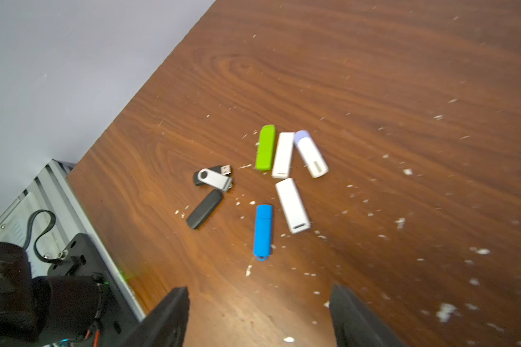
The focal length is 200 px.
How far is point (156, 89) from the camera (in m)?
0.403
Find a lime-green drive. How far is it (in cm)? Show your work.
Position in the image: (269, 129)
Endpoints: (262, 170), (268, 125)
Span in the image = √((268 − 262)² + (170 − 125)²) = 45 px
Actual span ≈ 6.0 cm
Depth = focal length × actual span ÷ span in the image = 200 × 6.0 ÷ 45 = 26.7 cm
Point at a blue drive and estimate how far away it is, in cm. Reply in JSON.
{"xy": [263, 232], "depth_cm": 22.1}
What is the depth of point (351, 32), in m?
0.297
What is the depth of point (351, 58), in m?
0.280
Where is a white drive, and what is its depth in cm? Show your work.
Position in the image: (297, 219)
Endpoints: (283, 180), (301, 231)
Span in the image = √((301 − 283)² + (231 − 180)²) = 54 px
Actual span ≈ 5.7 cm
Depth = focal length × actual span ÷ span in the image = 200 × 5.7 ÷ 54 = 21.1 cm
